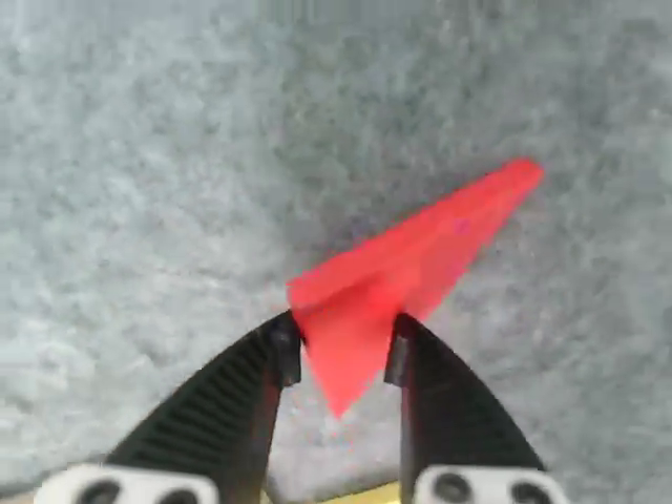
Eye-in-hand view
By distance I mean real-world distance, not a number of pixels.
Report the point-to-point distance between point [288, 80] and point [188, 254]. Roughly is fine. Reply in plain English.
That's roughly 2 inches.

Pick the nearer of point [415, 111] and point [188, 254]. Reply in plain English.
Closer: point [415, 111]

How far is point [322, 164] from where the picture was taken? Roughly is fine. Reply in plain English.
The depth is 5 inches.

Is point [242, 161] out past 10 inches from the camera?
no

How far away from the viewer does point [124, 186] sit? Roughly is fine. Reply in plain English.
Its depth is about 5 inches.

